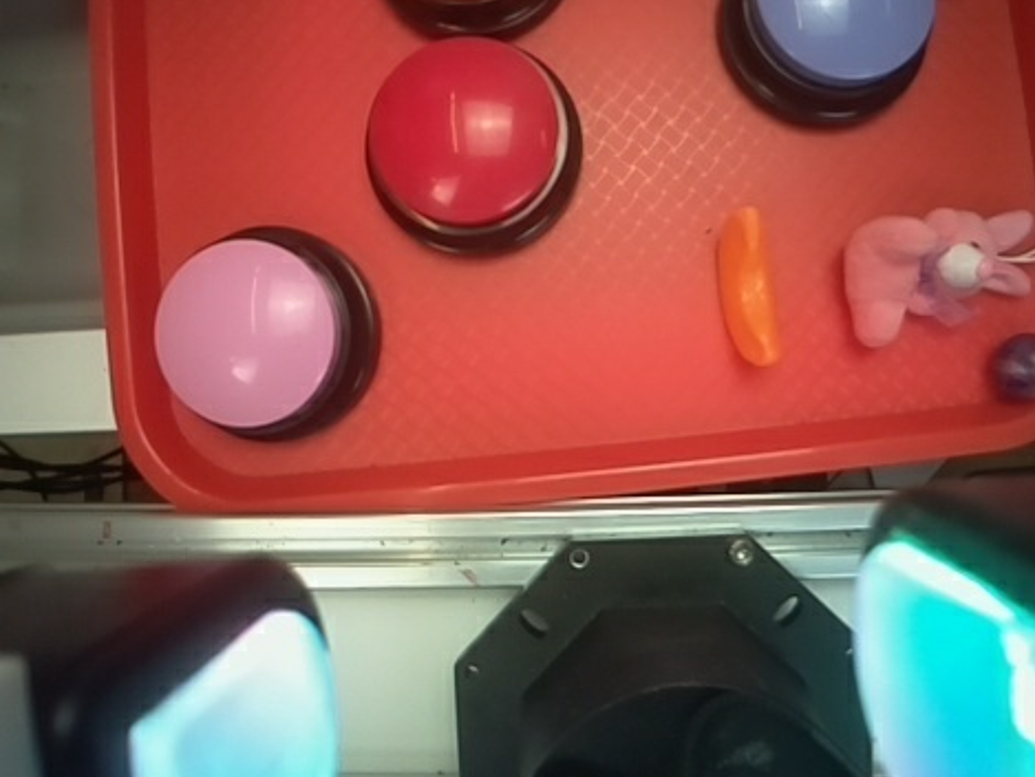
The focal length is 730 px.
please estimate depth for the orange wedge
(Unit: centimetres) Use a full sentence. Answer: The distance from the camera to the orange wedge is 28.1cm.
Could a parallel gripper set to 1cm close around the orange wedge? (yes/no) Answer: no
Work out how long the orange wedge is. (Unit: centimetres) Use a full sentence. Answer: The physical length of the orange wedge comes to roughly 5.9cm.
